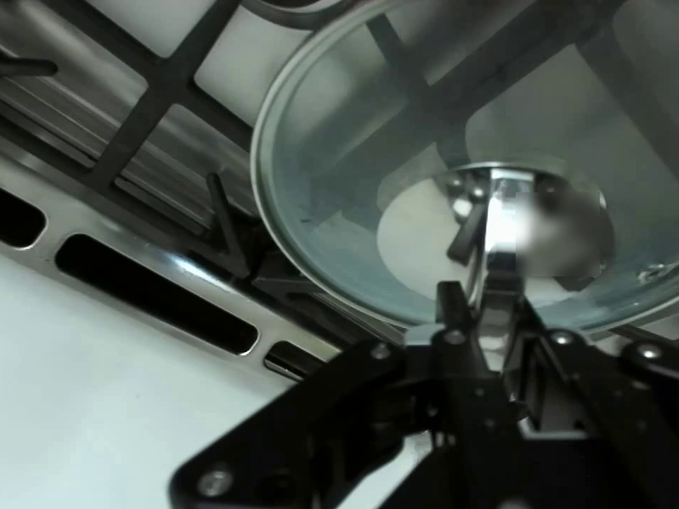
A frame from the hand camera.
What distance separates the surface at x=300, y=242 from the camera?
7.9 inches
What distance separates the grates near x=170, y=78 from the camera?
9.9 inches
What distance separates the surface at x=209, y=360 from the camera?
15.8 inches
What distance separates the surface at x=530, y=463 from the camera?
3.0 inches
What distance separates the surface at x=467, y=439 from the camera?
3.3 inches
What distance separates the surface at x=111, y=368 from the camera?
14.7 inches
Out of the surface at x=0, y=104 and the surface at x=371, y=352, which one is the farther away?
The surface at x=0, y=104
